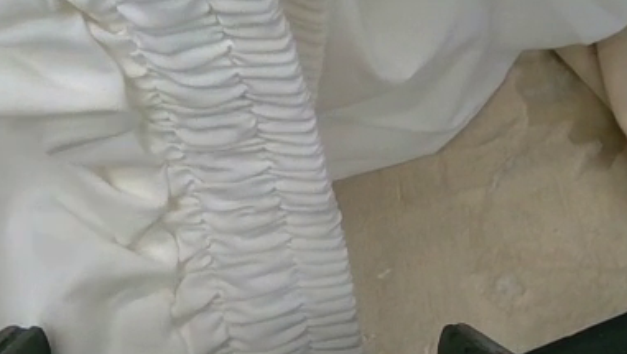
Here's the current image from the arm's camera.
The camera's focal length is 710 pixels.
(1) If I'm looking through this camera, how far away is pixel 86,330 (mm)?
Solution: 132 mm
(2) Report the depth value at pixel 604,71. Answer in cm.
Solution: 25.2 cm
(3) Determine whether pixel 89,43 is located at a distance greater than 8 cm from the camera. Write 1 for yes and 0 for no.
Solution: 1
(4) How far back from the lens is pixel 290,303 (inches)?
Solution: 5.3 in
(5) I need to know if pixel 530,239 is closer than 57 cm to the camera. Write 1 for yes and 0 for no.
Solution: 1
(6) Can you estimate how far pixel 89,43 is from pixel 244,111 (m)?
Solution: 0.028 m
